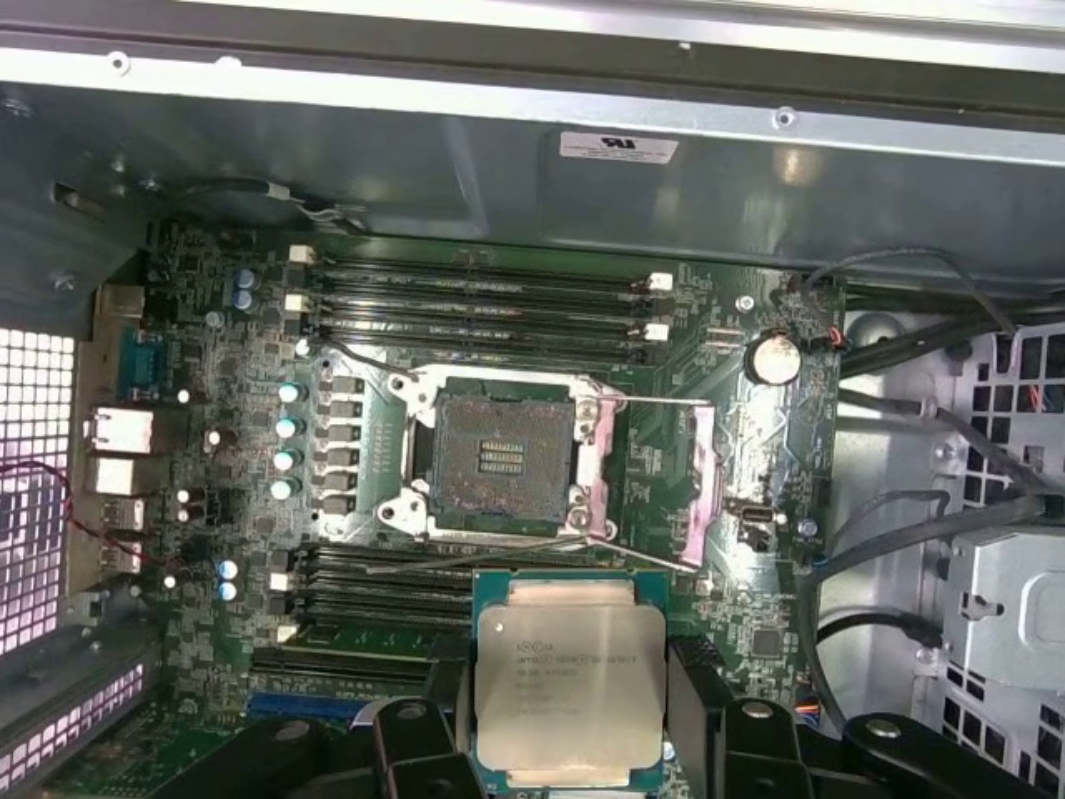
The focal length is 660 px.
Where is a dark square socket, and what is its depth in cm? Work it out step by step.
Pixel: (501, 458)
Endpoints: (433, 451), (570, 463)
Size in the image = √((570 − 433)² + (463 − 451)²) = 138 px
True size ≈ 5.9 cm
Depth = focal length × true size / size in the image = 660 × 5.9 / 138 = 28.2 cm
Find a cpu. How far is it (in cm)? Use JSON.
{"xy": [566, 674], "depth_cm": 14.3}
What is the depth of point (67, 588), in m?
0.251
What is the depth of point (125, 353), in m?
0.275
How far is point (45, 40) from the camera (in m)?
0.135
